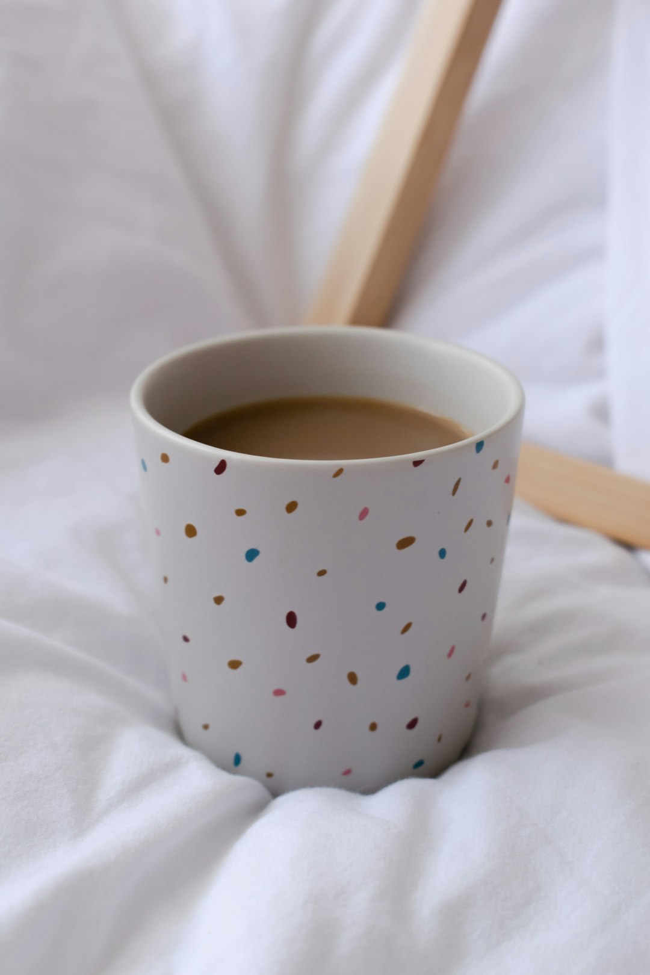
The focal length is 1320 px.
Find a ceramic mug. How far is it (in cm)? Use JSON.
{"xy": [327, 557], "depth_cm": 25.6}
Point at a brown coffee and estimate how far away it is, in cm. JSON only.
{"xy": [327, 429], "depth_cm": 30.4}
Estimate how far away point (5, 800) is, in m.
0.265
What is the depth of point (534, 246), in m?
0.416
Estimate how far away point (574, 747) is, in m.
0.283
